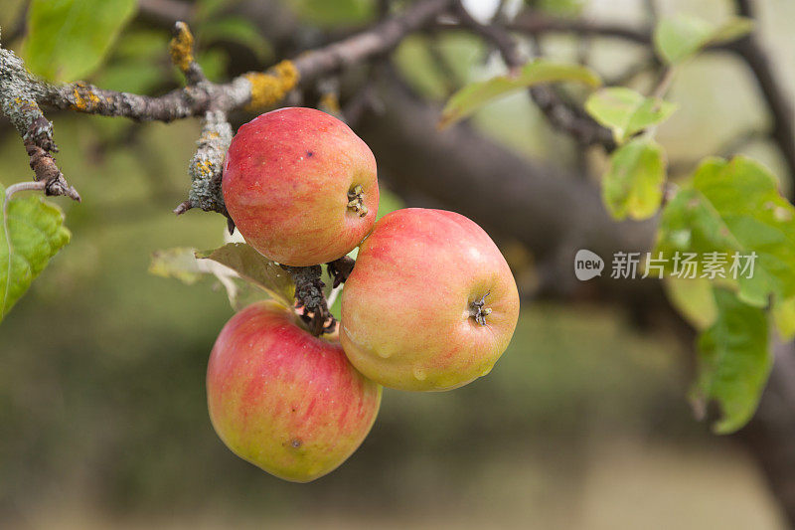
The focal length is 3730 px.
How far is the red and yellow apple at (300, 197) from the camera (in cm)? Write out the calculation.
Edges: (300, 107), (300, 267)
Real size ~ 5.4 cm
Size in the image = 267 - 107 = 160 px
Distance = focal length * real size / size in the image = 3730 * 5.4 / 160 = 125.9 cm
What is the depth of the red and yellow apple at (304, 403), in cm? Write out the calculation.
Edges: (212, 348), (361, 445)
Real size ~ 6.1 cm
Size in the image = sqrt((361 - 212)**2 + (445 - 348)**2) = 178 px
Distance = focal length * real size / size in the image = 3730 * 6.1 / 178 = 127.8 cm
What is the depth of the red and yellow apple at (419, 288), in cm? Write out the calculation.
Edges: (429, 208), (429, 391)
Real size ~ 6.2 cm
Size in the image = 391 - 208 = 183 px
Distance = focal length * real size / size in the image = 3730 * 6.2 / 183 = 126.4 cm
